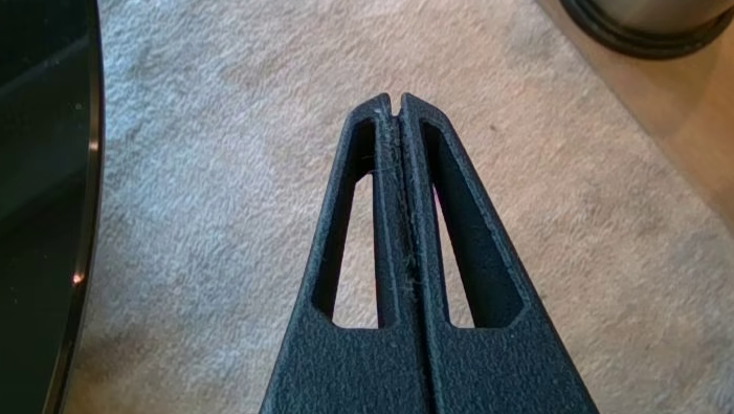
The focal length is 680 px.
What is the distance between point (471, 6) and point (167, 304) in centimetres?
48.0

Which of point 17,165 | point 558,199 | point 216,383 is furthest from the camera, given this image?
point 558,199

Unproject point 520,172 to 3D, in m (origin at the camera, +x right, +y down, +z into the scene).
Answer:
(0.167, -0.038, 0.763)

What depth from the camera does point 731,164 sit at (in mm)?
786

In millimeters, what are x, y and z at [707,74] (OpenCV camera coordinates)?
(395, -154, 809)

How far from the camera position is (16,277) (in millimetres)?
275

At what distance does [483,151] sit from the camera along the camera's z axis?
0.761 m

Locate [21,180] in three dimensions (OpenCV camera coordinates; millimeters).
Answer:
(-146, -11, 284)

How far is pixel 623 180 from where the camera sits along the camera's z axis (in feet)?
2.525

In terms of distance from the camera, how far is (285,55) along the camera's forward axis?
0.771m

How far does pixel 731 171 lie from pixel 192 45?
622mm

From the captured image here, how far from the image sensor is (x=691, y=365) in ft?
2.396

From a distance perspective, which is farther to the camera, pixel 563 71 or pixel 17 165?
pixel 563 71

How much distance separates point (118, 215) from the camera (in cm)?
71.4

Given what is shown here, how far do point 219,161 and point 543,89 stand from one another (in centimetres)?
37.5

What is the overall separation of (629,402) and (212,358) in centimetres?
42.1

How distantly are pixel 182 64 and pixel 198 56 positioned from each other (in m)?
0.020

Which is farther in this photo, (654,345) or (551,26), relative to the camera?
(551,26)

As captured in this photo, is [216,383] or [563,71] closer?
[216,383]

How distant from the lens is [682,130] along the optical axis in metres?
0.790

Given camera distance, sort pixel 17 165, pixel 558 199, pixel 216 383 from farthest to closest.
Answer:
pixel 558 199 > pixel 216 383 > pixel 17 165

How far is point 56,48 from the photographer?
298mm

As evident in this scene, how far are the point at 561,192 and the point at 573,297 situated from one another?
112 mm
